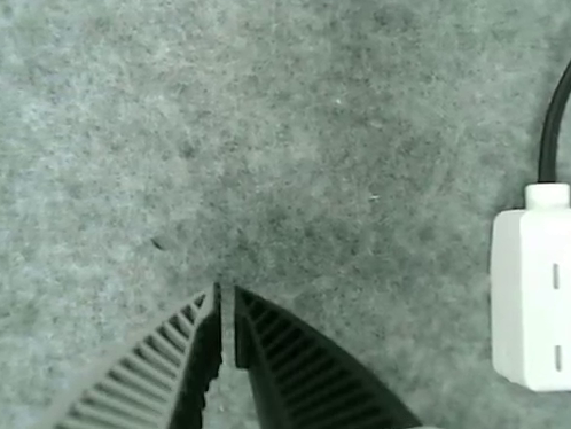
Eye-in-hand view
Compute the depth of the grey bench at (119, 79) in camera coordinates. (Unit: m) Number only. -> 0.144
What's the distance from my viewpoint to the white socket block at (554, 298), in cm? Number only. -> 14.0
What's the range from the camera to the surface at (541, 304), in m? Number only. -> 0.140
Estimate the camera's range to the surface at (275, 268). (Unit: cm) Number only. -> 14.8
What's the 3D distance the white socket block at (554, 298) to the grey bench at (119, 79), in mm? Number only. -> 132
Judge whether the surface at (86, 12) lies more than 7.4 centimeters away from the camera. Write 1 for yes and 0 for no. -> 1
